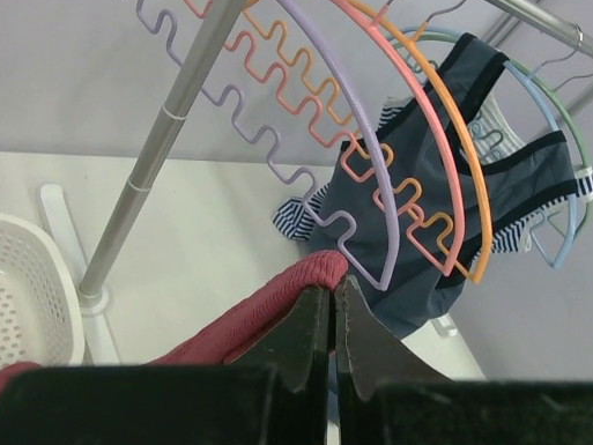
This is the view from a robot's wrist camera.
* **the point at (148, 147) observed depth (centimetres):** 41.2
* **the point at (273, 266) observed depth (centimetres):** 81.3
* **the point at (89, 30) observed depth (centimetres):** 60.3
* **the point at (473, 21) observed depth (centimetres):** 86.0
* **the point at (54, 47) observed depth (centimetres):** 60.5
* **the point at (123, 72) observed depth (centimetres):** 67.2
